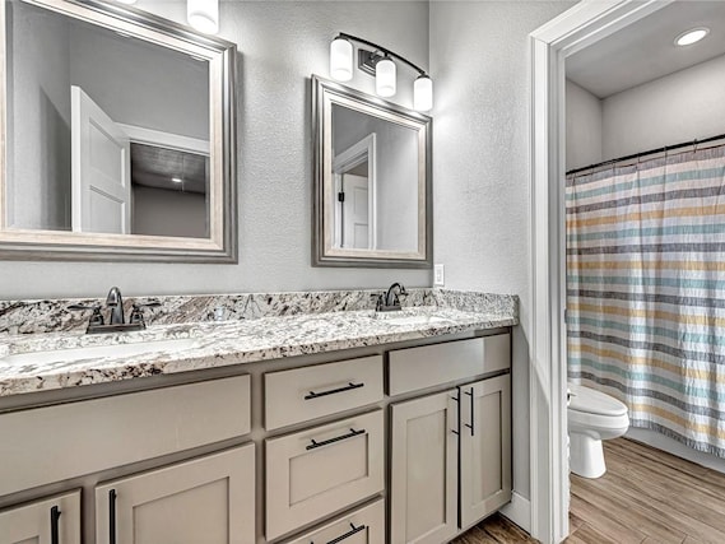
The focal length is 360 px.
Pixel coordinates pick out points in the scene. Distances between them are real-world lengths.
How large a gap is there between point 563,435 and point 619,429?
575 mm

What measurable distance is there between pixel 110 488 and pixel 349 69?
5.55ft

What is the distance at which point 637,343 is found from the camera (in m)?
2.15

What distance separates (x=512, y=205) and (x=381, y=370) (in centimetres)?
94

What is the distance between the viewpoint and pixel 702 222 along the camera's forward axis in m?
1.87

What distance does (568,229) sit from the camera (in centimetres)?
253

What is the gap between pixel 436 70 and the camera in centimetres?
200

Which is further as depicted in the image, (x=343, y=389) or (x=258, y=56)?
(x=258, y=56)

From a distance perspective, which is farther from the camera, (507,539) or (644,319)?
(644,319)

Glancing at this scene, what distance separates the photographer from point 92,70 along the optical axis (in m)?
1.26

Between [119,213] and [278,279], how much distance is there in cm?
61

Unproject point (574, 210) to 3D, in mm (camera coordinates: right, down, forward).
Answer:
(1506, -434, 2479)

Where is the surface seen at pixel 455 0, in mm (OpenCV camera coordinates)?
(491, -1421, 1855)

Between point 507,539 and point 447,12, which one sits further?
point 447,12

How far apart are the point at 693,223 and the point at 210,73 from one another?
99.6 inches

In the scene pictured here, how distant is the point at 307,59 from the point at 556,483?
2106mm

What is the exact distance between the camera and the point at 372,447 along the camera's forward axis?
3.70 ft

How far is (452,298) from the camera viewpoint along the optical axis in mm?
1841

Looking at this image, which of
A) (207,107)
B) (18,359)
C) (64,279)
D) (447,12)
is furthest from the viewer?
(447,12)

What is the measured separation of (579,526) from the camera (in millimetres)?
1502

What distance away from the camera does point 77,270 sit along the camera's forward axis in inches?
48.0

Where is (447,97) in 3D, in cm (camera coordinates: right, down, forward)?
(46, -94, 191)

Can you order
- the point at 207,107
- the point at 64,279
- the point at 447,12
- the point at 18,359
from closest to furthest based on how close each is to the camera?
the point at 18,359 → the point at 64,279 → the point at 207,107 → the point at 447,12
